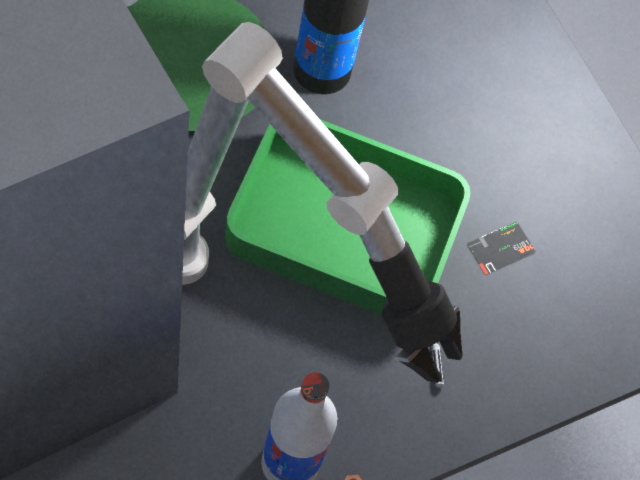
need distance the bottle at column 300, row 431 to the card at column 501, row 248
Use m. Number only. 0.51
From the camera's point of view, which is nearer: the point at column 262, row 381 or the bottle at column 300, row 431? bottle at column 300, row 431
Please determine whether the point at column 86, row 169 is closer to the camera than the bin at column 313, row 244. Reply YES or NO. YES
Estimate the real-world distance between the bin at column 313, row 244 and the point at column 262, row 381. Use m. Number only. 0.22
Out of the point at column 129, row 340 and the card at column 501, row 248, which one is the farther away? card at column 501, row 248
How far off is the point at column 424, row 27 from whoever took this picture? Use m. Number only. 2.02
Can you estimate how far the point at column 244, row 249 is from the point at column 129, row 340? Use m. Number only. 0.35
